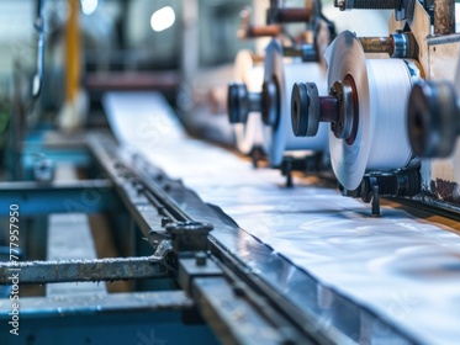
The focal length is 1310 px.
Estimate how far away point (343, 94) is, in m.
3.569
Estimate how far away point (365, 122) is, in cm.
346.4
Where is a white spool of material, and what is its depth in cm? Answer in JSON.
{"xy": [371, 111], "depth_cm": 341.4}
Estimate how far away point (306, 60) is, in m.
4.416
